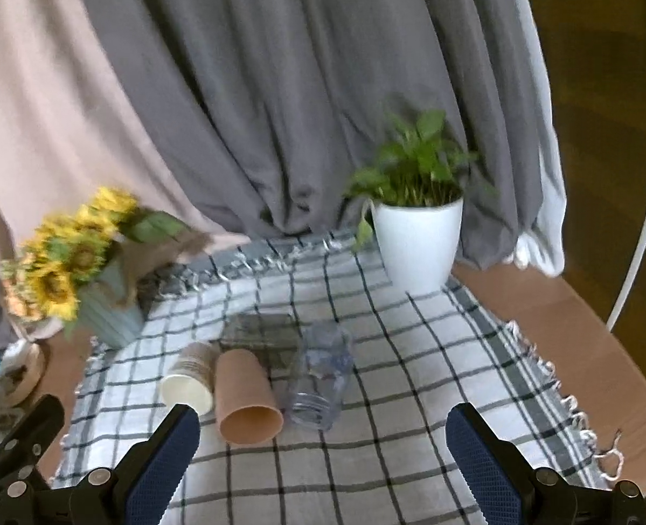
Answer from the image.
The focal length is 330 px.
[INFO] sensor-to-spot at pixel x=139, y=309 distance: 56 cm
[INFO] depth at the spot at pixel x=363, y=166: 63 cm
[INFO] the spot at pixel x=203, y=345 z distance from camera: 43 cm
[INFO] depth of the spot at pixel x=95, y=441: 35 cm
